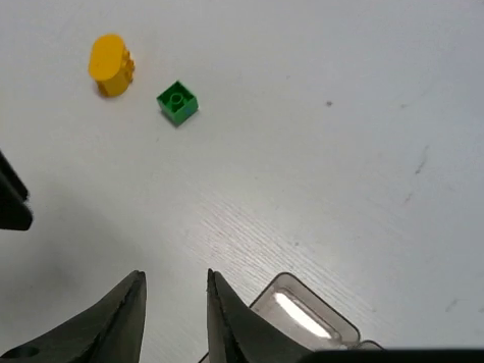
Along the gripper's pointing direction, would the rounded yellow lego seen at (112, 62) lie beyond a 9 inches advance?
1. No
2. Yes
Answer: 2
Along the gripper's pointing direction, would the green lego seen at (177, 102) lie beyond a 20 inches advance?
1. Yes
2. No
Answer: 2
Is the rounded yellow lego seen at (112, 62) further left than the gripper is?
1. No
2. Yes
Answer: 2
